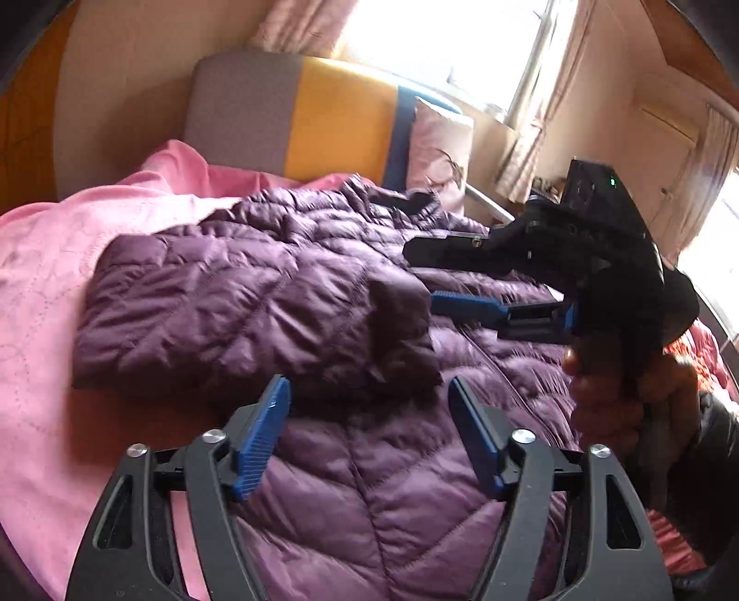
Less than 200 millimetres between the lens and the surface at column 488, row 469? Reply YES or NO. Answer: YES.
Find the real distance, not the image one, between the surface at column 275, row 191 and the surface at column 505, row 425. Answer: 36.6 centimetres.
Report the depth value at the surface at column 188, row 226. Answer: 25.1 centimetres.
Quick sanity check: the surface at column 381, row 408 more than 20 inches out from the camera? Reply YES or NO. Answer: NO.
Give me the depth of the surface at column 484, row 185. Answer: 162.6 centimetres.
